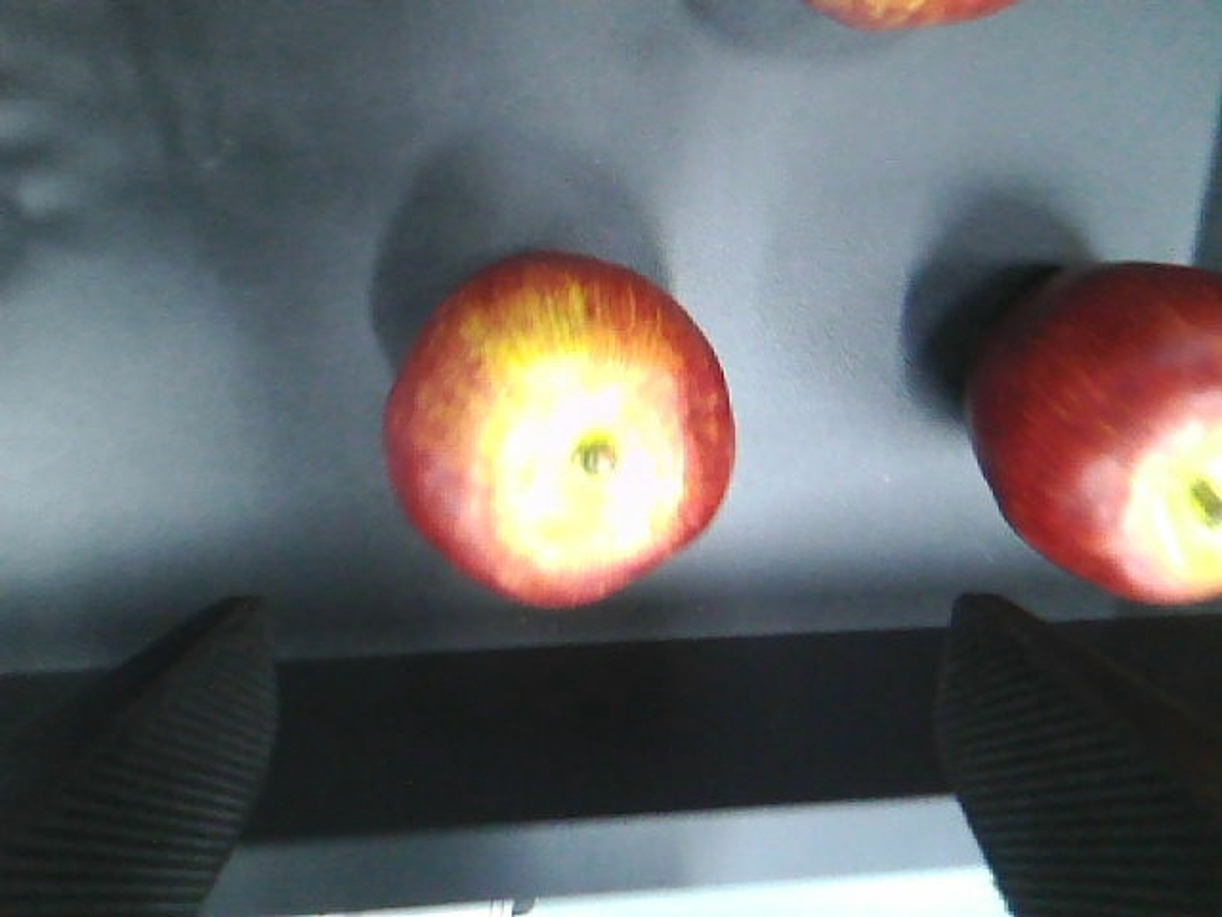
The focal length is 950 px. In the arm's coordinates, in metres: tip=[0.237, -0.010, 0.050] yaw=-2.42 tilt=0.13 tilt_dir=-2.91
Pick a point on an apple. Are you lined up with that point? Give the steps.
Apple: at (562, 421)
Spot straight below the gripper: (566, 470)
Offset right in the image: about 0.000 m
Offset up in the image: about 0.009 m
Image right, in the arm's axes = (cos(yaw), sin(yaw)) = (cos(-2.42), sin(-2.42)) = (-0.751, -0.661)
Image up, in the arm's axes = (-sin(yaw), cos(yaw)) = (0.661, -0.751)
Move = offset right * image right + offset up * image up = 0.000 * (-0.751, -0.661) + 0.009 * (0.661, -0.751) = (0.006, -0.007) m
New position = tip + move = (0.237, -0.010) + (0.006, -0.007) = (0.243, -0.017) m
Distance to move = sqrt(0.006^2 + (-0.007)^2) = 0.009 m
Lined up (within 0.02 m)? 0.009 < 0.02, so yes
